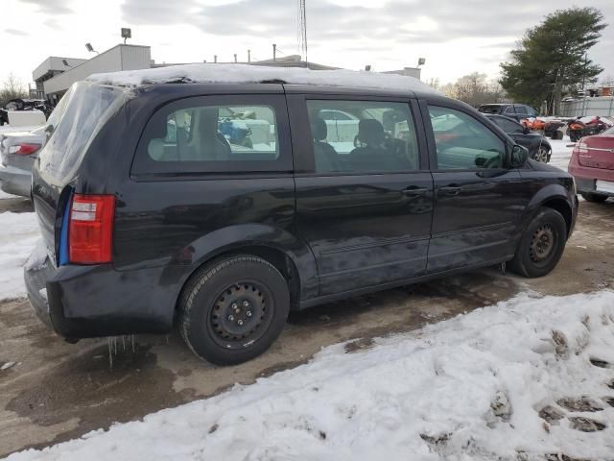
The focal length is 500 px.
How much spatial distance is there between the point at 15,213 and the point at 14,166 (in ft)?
2.27

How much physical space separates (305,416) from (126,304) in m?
1.16

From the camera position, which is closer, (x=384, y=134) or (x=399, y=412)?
(x=399, y=412)

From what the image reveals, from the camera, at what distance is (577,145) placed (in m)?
8.12

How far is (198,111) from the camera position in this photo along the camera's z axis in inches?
117

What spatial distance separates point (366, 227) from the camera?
3518mm

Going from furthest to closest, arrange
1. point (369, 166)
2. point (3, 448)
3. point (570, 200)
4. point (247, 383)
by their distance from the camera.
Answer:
point (570, 200), point (369, 166), point (247, 383), point (3, 448)

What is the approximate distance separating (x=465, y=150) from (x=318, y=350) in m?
2.04

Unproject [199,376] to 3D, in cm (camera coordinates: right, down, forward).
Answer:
(-67, 91, 312)

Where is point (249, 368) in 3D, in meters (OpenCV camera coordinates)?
(-0.37, 0.88, 3.20)

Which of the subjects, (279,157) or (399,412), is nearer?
(399,412)

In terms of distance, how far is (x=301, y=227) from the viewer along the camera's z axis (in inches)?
128

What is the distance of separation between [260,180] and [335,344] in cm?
129

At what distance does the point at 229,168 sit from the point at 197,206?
33 cm

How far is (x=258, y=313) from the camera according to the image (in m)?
3.22

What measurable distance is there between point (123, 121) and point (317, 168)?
1.23 meters

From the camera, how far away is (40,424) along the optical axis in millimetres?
2643

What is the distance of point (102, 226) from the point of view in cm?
263

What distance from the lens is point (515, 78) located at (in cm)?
4716

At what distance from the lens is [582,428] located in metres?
2.61

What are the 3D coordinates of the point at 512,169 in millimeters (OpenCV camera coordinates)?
(1796, -532, 4359)

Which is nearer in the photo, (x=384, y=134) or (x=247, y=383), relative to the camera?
(x=247, y=383)

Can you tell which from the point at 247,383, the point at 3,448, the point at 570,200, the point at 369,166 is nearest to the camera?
the point at 3,448
